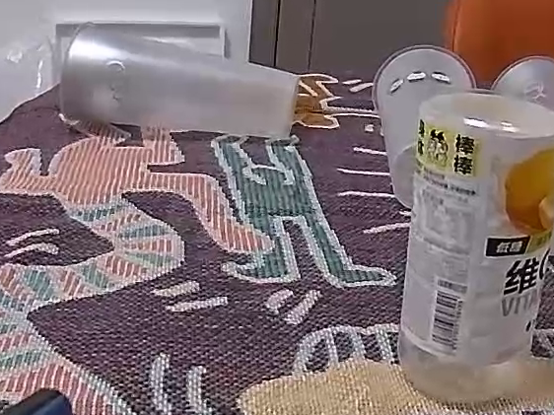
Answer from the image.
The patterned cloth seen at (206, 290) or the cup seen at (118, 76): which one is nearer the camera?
The patterned cloth is closer to the camera.
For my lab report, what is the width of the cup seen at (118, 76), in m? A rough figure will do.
Roughly 0.07 meters.
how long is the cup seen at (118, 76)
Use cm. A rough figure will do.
Looks like 19 centimeters.
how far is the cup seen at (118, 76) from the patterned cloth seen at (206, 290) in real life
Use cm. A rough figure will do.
I get 25 centimeters.
